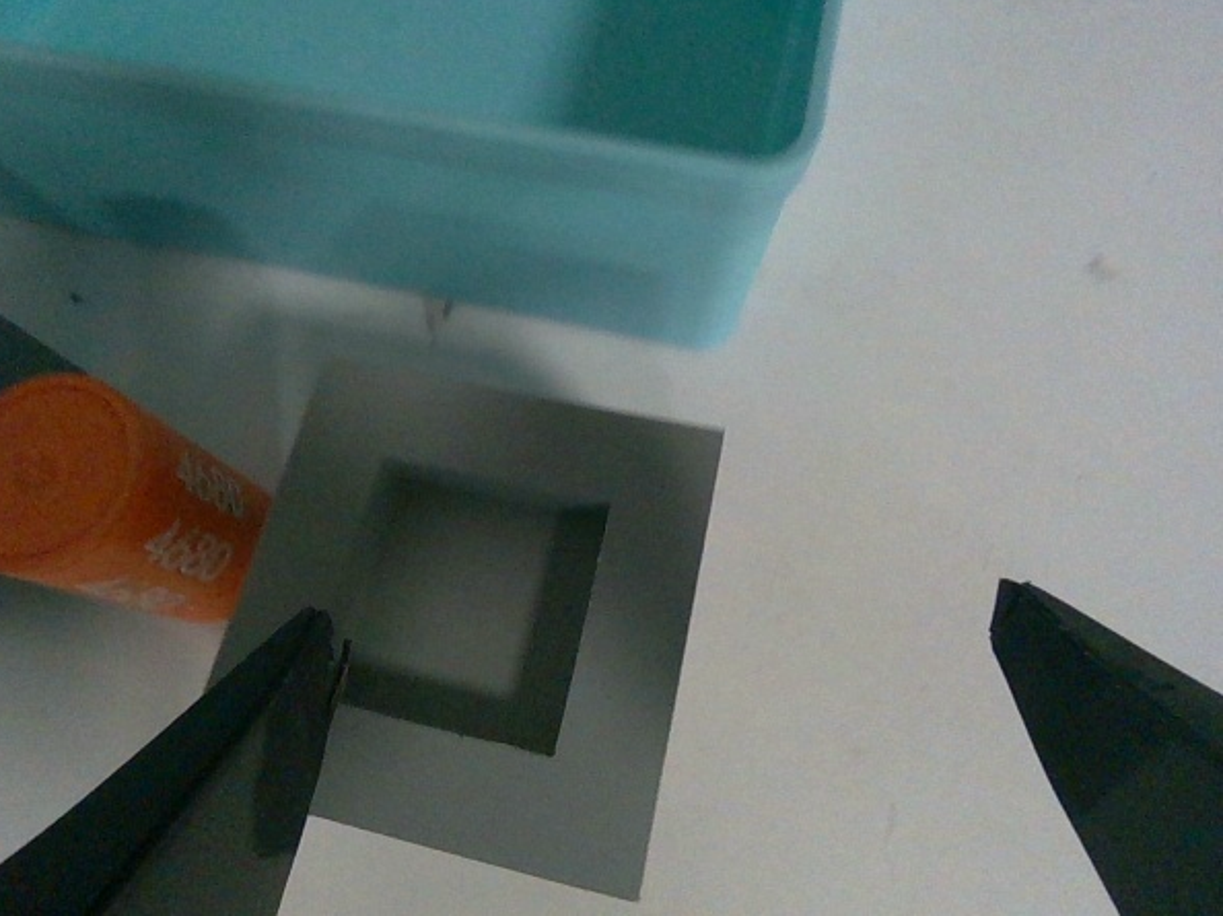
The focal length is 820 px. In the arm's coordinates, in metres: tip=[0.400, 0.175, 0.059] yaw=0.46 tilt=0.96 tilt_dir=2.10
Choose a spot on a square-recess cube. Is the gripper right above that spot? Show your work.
Square-recess cube: pixel (637, 546)
Going straight down, the gripper lands at: (630, 676)
Gap right in the picture ~ 0.001 m
Gap up in the picture ~ 0.024 m
Picture right, in the arm's axes = (cos(yaw), sin(yaw)) = (cos(0.46), sin(0.46)) = (0.896, 0.444)
Picture up, in the arm's axes = (-sin(yaw), cos(yaw)) = (-0.444, 0.896)
Move = gap right * picture right + gap up * picture up = 0.001 * (0.896, 0.444) + 0.024 * (-0.444, 0.896) = (-0.010, 0.022) m
Target = tip + move = (0.400, 0.175) + (-0.010, 0.022) = (0.390, 0.197) m
Length of the move = sqrt((-0.010)**2 + 0.022**2) = 0.024 m
Lined up (within 0.02 m)? 0.024 >= 0.02, so no
